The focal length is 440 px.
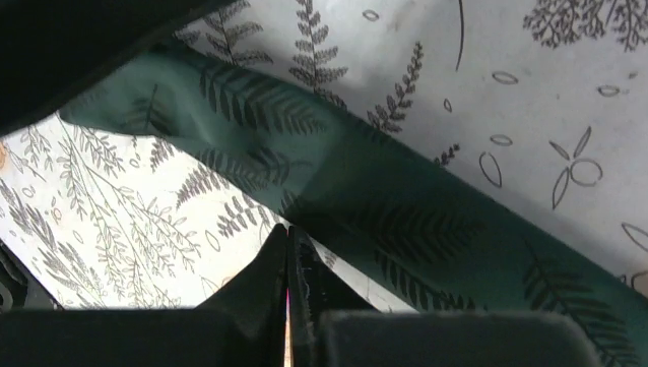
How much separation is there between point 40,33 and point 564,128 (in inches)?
4.70

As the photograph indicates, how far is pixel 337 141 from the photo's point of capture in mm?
125

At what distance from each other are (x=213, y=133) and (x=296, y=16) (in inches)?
1.71

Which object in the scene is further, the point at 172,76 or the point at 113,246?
the point at 113,246

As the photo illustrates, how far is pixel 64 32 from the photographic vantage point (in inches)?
3.58

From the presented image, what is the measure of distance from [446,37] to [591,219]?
2.25 inches

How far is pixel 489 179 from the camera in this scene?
11.9 cm

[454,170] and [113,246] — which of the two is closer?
[454,170]

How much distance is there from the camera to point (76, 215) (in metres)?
0.206

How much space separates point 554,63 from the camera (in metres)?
0.104

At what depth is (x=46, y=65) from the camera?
90 millimetres

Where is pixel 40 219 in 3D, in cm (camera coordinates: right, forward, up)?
(-15.2, 22.3, -1.9)

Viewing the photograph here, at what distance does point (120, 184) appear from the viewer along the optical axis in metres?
0.184

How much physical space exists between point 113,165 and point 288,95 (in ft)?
0.320

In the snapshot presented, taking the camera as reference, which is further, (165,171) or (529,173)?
(165,171)

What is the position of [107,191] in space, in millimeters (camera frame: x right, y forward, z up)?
(-97, 190, -4)

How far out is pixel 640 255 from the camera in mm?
110
